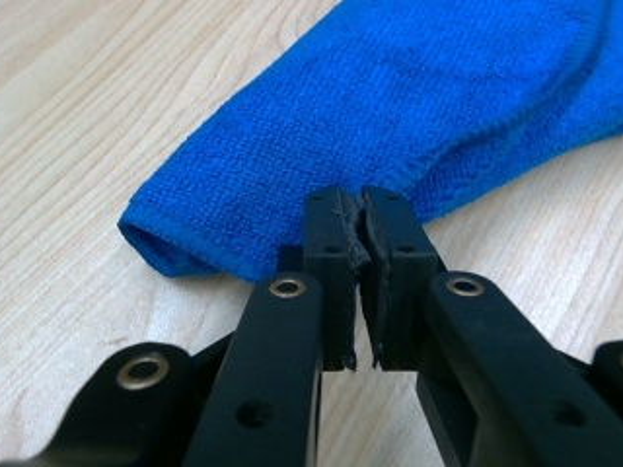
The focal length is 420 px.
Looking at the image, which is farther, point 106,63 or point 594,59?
point 106,63

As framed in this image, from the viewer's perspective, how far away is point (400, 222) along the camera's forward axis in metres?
0.09

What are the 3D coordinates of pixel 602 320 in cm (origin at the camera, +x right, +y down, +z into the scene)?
(8.5, 2.5, 11.9)

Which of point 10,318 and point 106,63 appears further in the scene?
point 106,63

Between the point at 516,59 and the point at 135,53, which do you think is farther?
the point at 135,53

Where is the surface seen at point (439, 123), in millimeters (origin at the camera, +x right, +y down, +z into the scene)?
(38, -32, 123)

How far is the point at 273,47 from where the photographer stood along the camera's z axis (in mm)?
169

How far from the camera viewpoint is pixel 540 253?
0.13 metres

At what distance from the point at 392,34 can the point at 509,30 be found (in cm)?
4.3

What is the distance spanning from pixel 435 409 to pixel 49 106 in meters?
0.17

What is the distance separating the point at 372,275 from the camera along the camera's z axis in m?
0.09

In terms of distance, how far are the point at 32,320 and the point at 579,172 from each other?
18.0 cm

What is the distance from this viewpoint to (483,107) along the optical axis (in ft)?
0.43

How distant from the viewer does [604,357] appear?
61mm

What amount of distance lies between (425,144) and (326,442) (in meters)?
0.09

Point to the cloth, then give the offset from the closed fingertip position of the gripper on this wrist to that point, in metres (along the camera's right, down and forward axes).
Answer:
(417,107), offset (0.025, -0.034, 0.020)

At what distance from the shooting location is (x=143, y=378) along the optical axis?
0.06 m

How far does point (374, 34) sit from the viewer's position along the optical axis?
14.5 centimetres
